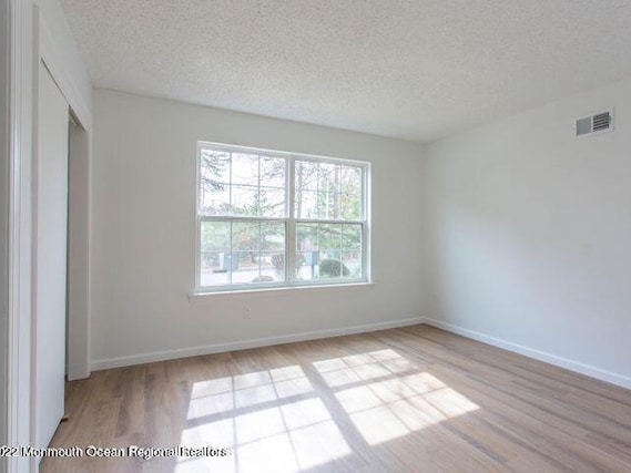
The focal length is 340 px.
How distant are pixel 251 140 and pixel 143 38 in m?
1.52

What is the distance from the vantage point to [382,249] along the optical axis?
4.61 metres

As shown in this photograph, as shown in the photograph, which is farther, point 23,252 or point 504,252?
point 504,252

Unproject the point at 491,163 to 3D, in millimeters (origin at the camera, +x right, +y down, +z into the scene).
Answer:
(2059, -854, 3906)

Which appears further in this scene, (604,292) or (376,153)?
(376,153)

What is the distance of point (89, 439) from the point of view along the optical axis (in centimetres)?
215

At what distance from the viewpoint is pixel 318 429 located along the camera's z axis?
2201 mm

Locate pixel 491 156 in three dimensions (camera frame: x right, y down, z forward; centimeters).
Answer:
(206, -93, 391)

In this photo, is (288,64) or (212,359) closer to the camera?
(288,64)

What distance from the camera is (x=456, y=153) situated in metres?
4.39

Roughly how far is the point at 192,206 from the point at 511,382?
340 cm

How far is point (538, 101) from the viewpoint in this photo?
3278 mm

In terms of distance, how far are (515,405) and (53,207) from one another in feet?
11.0

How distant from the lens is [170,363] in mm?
3340

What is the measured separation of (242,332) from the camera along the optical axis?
3759 millimetres

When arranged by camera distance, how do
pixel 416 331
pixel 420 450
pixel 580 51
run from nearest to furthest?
pixel 420 450 < pixel 580 51 < pixel 416 331

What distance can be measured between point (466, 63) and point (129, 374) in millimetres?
3817

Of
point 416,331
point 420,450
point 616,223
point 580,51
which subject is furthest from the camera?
point 416,331

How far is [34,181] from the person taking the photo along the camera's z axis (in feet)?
5.35

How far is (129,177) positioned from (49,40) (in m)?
1.60

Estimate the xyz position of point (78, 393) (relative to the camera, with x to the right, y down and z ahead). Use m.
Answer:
(-1.82, 1.21, 2.73)

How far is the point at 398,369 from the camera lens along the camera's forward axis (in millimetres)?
3179

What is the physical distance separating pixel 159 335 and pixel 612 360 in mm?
4116
